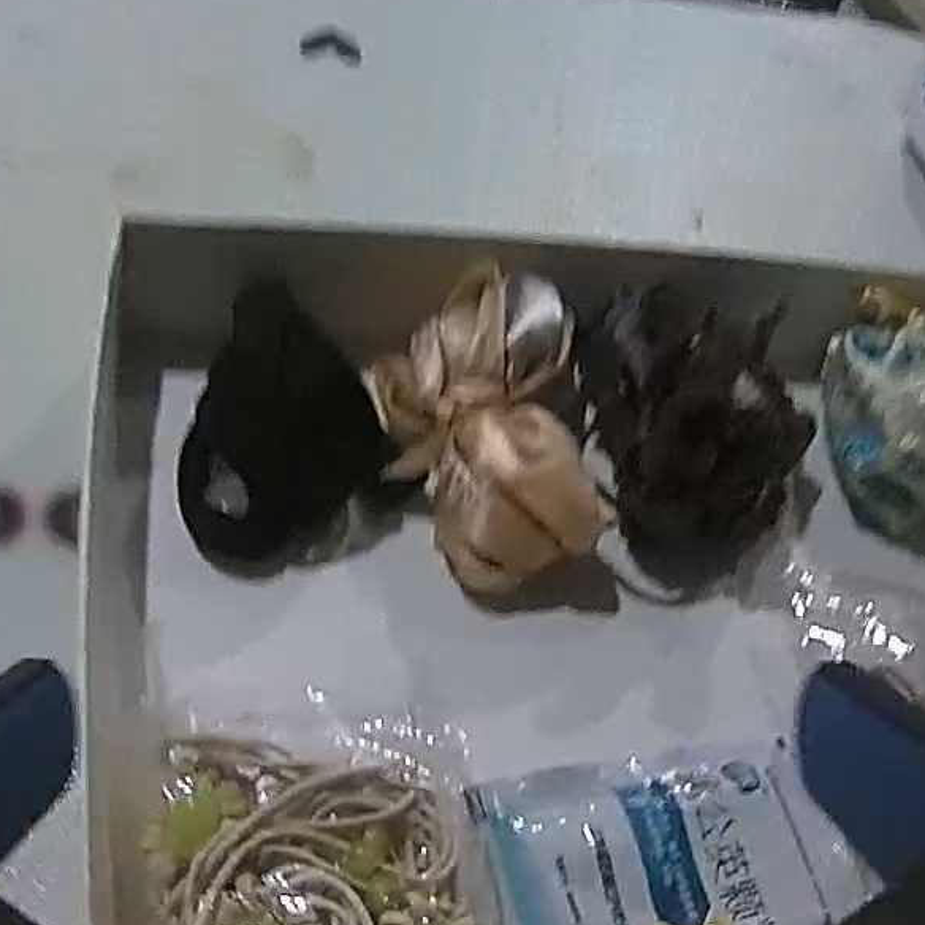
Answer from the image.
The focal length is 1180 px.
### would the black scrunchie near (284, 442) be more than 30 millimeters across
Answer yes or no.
yes

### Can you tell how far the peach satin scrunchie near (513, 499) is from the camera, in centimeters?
32.8 centimeters

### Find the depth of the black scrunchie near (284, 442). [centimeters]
32.2 centimeters

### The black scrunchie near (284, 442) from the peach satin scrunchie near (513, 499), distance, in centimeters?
6.5 centimeters

